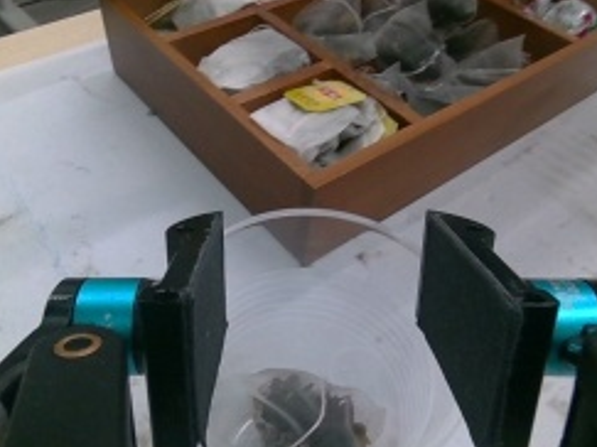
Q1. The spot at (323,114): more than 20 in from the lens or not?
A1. No.

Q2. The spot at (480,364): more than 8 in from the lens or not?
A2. No.

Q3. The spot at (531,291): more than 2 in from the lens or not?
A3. Yes.

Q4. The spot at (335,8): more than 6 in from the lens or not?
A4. Yes.

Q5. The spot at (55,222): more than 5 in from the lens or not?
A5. Yes.

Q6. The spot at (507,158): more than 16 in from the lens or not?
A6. No.

